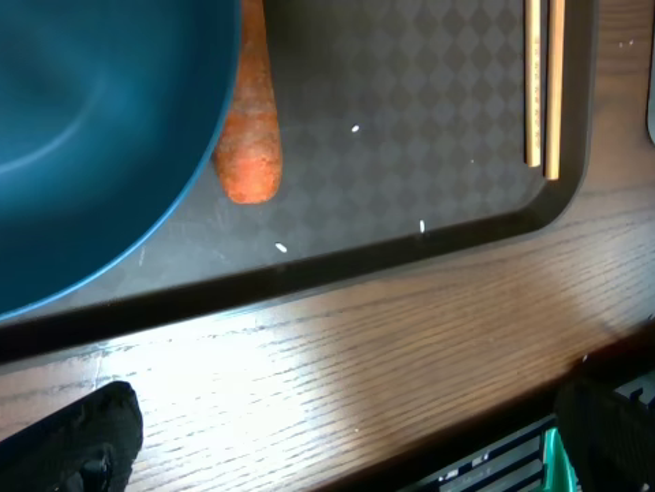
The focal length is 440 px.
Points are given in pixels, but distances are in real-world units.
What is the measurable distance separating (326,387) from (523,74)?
21.4 cm

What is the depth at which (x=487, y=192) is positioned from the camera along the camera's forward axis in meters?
0.261

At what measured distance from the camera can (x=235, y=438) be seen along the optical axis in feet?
0.788

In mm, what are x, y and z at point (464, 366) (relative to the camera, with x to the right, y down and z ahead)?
(91, 80, 290)

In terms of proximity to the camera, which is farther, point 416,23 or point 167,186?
point 416,23

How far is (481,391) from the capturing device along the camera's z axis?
301 millimetres

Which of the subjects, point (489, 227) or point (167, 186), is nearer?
point (167, 186)

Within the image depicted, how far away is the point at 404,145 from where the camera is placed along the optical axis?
0.769 feet

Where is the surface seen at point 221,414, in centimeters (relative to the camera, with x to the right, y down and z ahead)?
(-5.5, 8.8, 23.4)

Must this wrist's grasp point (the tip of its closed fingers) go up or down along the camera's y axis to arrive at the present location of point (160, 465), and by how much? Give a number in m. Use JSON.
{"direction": "down", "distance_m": 0.078}

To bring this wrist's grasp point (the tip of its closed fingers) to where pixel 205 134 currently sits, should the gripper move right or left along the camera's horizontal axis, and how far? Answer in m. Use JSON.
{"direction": "left", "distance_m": 0.046}

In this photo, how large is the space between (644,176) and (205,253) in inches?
12.39

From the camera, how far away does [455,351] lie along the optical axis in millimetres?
283

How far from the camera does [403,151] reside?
235 mm

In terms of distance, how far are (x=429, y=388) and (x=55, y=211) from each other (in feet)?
0.749

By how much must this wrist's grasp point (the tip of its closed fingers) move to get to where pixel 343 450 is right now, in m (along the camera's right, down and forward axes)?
(0.007, 0.090, 0.174)

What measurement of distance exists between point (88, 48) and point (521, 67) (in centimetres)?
22.0

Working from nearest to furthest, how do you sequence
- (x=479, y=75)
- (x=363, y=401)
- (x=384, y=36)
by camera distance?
(x=384, y=36) < (x=479, y=75) < (x=363, y=401)

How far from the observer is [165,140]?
173 mm

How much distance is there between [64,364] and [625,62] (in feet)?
1.211

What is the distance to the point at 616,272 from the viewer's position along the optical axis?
1.070 ft

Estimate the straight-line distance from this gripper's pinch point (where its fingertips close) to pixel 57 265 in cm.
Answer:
11.9

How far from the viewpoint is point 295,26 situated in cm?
20.1

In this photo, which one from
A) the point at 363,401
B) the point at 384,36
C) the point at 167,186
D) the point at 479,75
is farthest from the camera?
the point at 363,401

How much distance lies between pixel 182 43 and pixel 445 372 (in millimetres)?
236

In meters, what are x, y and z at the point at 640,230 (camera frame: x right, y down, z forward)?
(0.240, -0.012, 0.326)
